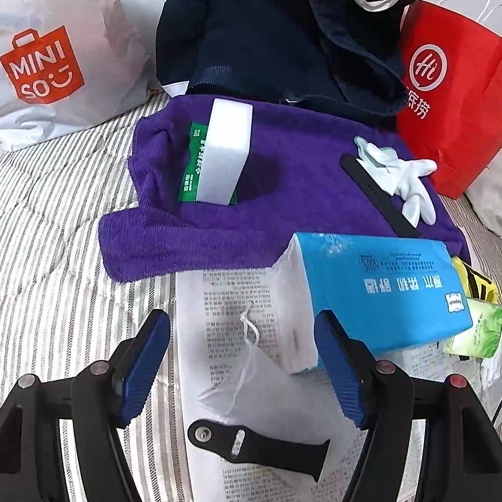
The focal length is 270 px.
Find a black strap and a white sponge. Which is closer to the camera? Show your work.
Black strap: pixel (373, 192), depth: about 28.7 cm
White sponge: pixel (225, 151), depth: about 17.0 cm
Comparison: 17.0 < 28.7
Closer to the camera: white sponge
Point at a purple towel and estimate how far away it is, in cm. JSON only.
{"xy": [293, 186], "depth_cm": 27.3}
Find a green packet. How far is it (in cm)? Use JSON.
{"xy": [199, 131], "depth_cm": 29.4}
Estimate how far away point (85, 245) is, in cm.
20.7
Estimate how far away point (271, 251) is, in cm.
20.3
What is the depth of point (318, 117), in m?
0.319
